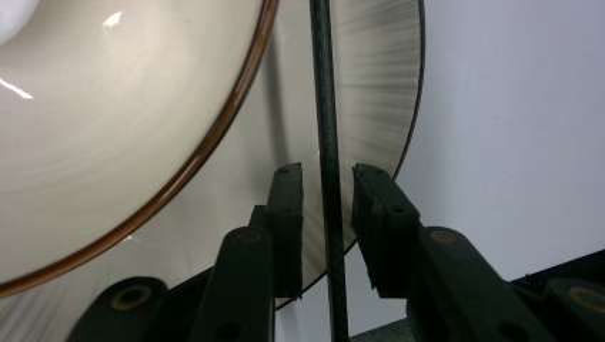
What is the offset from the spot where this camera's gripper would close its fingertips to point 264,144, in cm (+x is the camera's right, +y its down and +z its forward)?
(-2.3, -1.6, 0.5)

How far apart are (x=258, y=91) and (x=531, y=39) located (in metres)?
0.13

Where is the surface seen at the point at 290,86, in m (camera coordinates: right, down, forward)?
(-0.004, -0.031, 0.112)

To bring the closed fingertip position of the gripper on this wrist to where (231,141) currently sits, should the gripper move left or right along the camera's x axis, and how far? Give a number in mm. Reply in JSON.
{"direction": "left", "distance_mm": 35}

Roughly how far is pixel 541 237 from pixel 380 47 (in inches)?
6.12

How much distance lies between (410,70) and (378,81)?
0.035ft

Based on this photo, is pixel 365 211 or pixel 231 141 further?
pixel 231 141

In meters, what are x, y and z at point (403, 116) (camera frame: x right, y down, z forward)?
(0.034, -0.018, 0.105)

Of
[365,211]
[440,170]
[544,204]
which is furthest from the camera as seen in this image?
[544,204]

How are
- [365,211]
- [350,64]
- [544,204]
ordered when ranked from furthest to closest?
1. [544,204]
2. [350,64]
3. [365,211]

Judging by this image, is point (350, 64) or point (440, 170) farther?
point (440, 170)

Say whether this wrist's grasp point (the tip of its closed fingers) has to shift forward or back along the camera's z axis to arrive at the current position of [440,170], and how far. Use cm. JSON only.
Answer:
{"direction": "forward", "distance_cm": 3.5}

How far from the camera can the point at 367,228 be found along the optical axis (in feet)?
0.28

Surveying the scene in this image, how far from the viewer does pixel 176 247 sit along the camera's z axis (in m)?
0.12

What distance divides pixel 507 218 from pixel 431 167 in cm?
6.0

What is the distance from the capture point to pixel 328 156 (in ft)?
0.28

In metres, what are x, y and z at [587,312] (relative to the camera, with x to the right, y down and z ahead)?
(0.048, 0.024, 0.052)

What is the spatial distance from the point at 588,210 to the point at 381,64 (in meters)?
0.17

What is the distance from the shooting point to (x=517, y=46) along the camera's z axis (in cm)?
13.8

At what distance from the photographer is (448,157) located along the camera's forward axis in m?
0.15

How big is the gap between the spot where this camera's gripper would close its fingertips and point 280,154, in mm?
22

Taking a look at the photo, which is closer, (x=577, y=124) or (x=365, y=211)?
(x=365, y=211)

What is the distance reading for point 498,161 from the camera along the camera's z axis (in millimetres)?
154

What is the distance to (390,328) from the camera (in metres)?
0.17

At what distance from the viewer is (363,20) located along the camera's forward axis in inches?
3.93

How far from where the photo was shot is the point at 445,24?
128 mm
